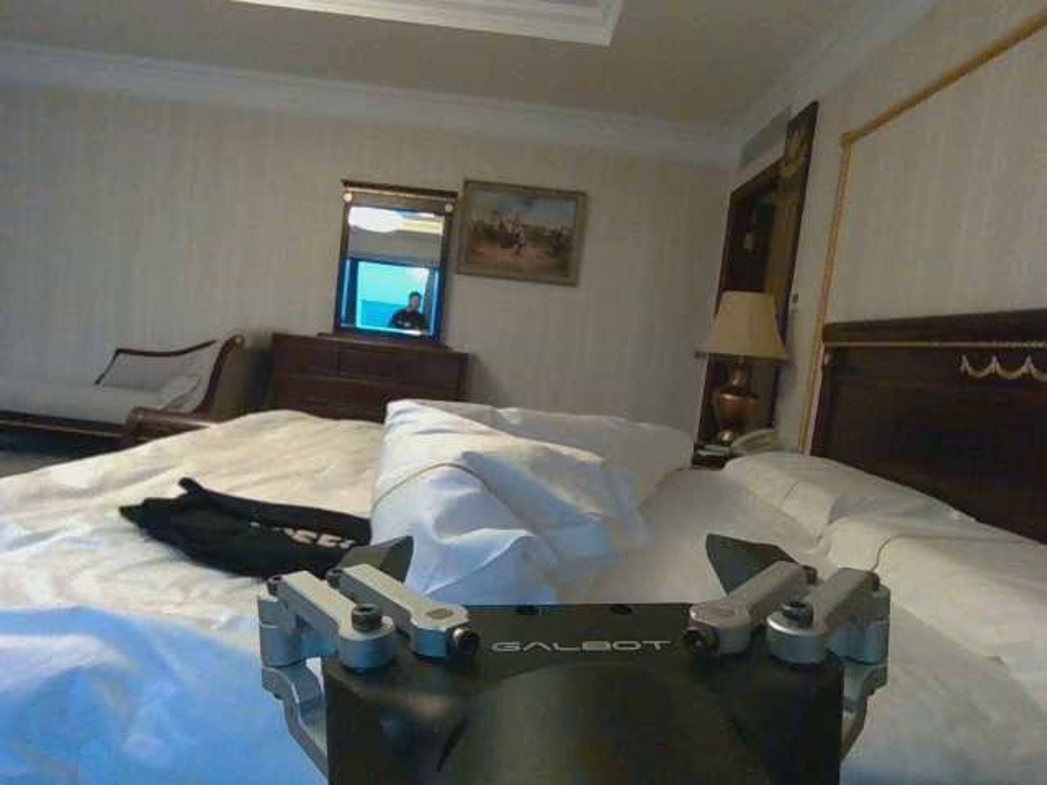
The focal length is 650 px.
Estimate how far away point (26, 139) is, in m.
4.084
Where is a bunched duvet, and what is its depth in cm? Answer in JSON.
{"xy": [493, 499], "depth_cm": 78.4}
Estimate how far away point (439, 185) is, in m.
4.160
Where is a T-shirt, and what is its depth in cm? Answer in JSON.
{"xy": [247, 527], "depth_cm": 101.3}
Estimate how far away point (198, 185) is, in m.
4.131
